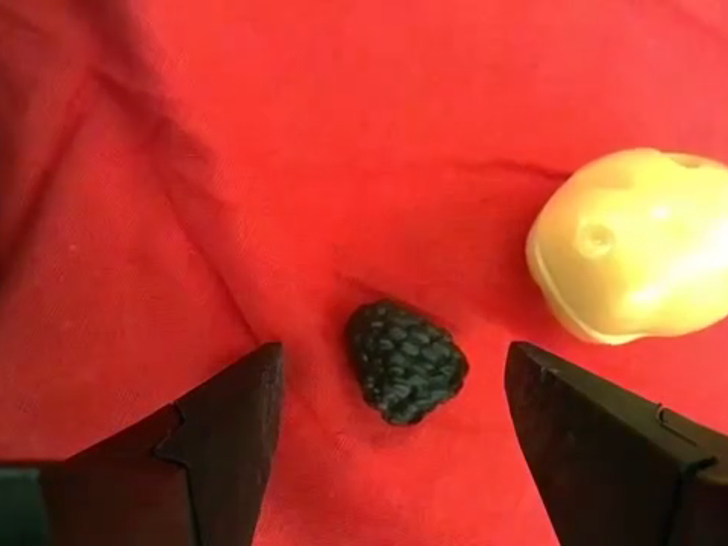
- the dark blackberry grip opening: 2.4 centimeters
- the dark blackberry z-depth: 11.3 centimeters
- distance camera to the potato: 10.3 centimeters
